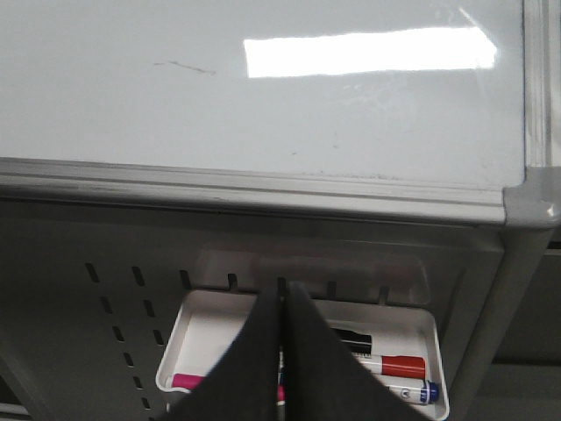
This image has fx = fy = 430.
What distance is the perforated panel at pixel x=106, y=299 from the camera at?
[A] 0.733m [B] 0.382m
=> B
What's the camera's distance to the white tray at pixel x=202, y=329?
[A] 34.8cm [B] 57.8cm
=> A
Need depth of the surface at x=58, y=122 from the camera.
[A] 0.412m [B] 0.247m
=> B
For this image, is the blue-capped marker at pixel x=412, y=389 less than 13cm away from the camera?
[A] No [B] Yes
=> A
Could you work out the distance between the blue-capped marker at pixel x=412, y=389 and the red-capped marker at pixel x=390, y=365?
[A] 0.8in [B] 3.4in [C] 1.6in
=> A
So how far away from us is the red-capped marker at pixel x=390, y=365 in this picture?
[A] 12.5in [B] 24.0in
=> A
